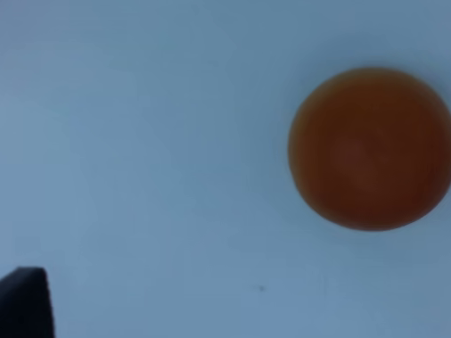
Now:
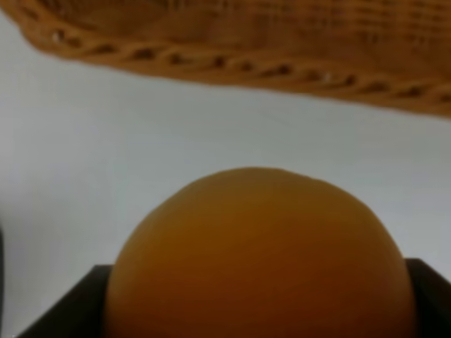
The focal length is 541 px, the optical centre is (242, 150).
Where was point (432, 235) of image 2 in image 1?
out of view
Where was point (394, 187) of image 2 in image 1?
out of view
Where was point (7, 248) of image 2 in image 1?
out of view
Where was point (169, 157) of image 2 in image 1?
out of view
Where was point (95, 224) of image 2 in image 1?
out of view
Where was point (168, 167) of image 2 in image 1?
out of view
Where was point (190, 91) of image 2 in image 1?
out of view
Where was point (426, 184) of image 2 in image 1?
out of view
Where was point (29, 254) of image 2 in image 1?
out of view
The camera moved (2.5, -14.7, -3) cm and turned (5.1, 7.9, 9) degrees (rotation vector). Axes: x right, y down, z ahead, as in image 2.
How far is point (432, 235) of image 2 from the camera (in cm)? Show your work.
In image 1: out of view, so can't triangulate
Depth by eye ≈ 29.3 cm
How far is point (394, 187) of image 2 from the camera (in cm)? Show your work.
In image 1: out of view, so can't triangulate
Depth by eye ≈ 29.1 cm
